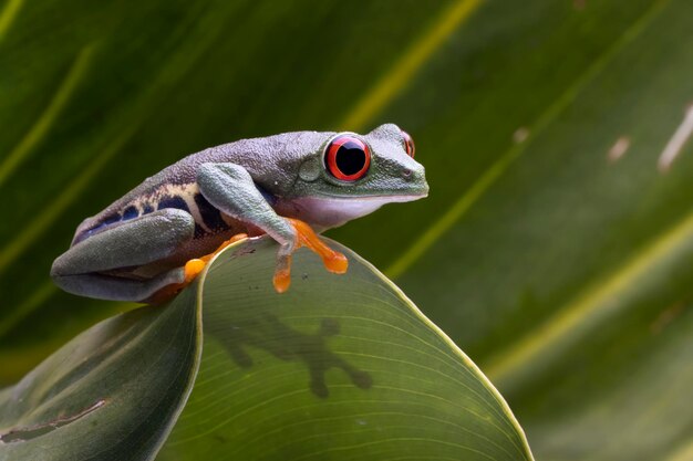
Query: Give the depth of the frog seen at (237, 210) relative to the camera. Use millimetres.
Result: approximately 150 millimetres
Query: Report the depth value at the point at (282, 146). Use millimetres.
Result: approximately 159 millimetres
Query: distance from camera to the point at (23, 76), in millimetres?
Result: approximately 180 millimetres
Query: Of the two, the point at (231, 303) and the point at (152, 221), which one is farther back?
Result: the point at (152, 221)
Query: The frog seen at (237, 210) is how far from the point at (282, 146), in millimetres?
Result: approximately 13 millimetres
